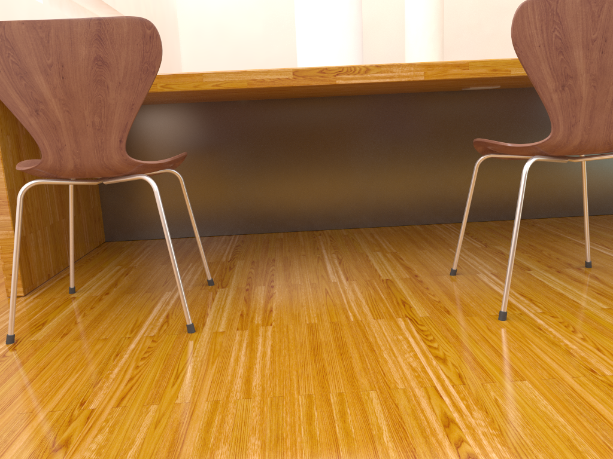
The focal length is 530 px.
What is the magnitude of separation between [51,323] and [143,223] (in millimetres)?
963

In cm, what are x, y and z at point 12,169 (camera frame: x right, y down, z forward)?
(-84, -17, 152)

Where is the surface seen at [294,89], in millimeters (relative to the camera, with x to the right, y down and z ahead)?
(-37, -421, 1591)

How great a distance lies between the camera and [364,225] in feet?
7.50

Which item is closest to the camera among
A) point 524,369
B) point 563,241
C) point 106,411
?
point 106,411

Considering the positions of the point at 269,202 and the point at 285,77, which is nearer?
the point at 285,77

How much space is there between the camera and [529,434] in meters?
0.77

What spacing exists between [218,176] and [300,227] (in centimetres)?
41

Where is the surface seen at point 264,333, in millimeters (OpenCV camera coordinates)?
(-95, 234, 1190)

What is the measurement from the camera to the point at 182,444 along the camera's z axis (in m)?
0.79

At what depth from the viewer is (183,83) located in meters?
1.44

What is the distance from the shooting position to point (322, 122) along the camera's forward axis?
2193mm

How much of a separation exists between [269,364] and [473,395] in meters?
0.38

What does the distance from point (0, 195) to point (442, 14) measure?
5.45 metres

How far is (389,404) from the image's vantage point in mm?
871

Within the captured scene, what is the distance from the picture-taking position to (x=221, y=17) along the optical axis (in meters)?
7.32

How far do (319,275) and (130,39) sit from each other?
851mm

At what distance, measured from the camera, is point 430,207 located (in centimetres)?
228

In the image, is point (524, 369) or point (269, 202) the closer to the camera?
point (524, 369)

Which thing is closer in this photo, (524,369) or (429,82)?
(524,369)

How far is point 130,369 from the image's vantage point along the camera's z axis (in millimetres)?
1046

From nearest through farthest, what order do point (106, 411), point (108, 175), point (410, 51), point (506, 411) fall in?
point (506, 411) < point (106, 411) < point (108, 175) < point (410, 51)

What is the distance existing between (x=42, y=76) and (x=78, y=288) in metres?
0.72
